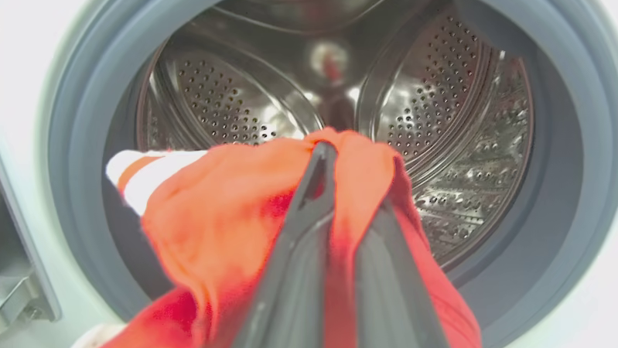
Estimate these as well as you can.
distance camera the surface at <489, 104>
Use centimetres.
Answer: About 54.8 centimetres from the camera.
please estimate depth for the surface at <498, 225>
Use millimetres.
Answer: It's roughly 318 millimetres from the lens.
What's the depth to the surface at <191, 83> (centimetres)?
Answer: Looks like 59.9 centimetres.
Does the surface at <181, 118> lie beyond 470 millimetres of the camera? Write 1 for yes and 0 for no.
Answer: 1
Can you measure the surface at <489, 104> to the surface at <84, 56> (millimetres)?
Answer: Estimated: 527 millimetres.
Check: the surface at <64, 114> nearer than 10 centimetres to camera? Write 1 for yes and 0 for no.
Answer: 0
